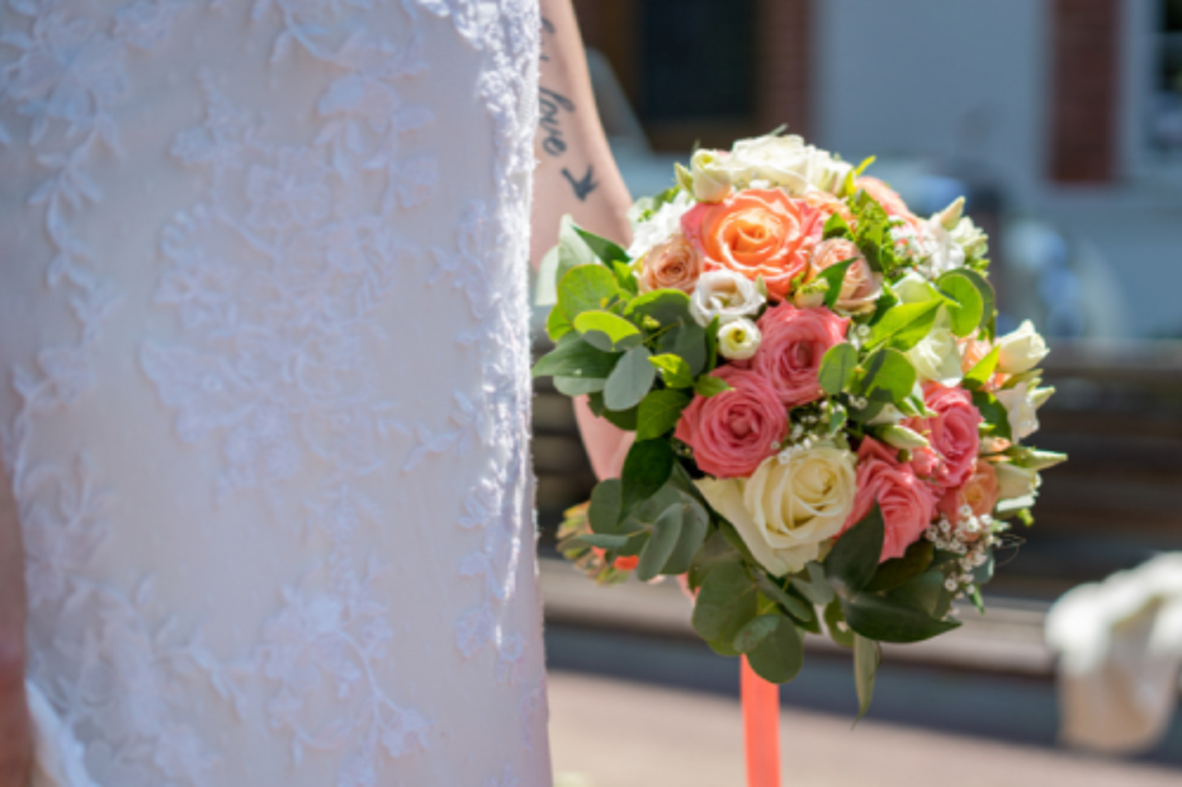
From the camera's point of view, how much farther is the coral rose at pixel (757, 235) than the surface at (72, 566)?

By about 5.2 inches.

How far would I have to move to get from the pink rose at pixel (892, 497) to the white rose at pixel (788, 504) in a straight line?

Just about 2.0 inches.

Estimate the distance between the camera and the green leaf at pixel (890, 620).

The green leaf at pixel (890, 620) sits about 34.4 inches away.

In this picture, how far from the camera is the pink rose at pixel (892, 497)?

The camera is 33.9 inches from the pink rose at pixel (892, 497).

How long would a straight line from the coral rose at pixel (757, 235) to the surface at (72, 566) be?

Close to 14.2 inches.

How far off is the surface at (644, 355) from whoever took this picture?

Around 34.1 inches.

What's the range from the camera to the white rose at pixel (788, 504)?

Looks like 33.6 inches.

